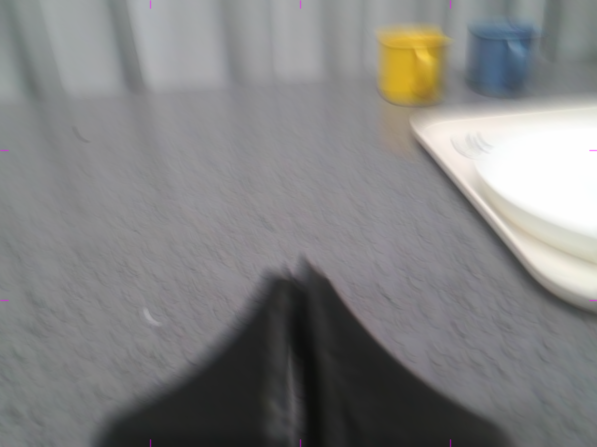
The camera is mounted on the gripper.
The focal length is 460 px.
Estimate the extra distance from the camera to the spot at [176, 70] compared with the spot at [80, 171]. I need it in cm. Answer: 27.8
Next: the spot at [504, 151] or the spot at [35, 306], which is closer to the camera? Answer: spot at [35, 306]
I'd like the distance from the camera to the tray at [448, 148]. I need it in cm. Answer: 39.5
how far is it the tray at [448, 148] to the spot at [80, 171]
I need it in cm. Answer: 32.4
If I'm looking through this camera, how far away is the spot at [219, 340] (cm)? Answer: 20.9
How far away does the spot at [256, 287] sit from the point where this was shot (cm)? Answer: 24.2
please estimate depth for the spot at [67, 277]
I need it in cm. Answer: 26.2
